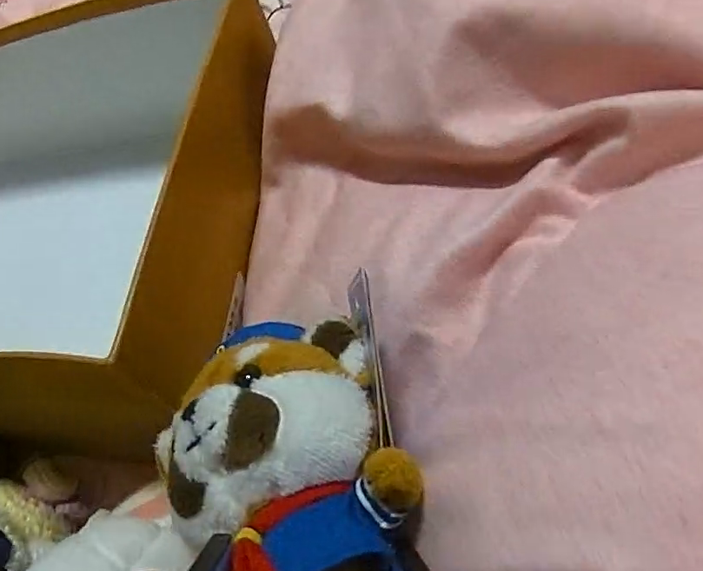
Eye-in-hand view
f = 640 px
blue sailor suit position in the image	x=322, y=544
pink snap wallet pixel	No pink snap wallet visible
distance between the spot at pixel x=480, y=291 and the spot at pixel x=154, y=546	14.1 centimeters
